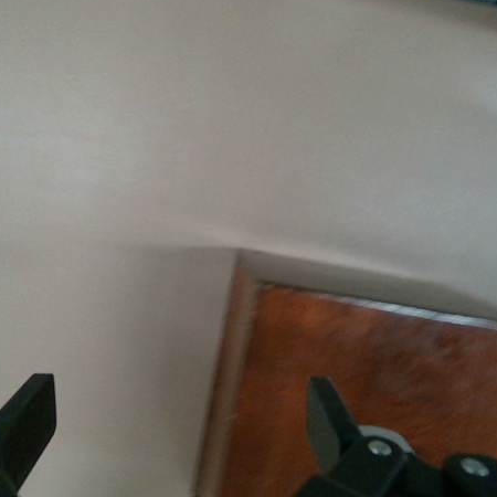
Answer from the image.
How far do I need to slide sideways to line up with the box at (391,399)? Right: 16.1 cm.
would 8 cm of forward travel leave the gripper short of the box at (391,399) Yes.
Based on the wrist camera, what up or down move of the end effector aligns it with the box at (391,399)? Down: 8.7 cm.
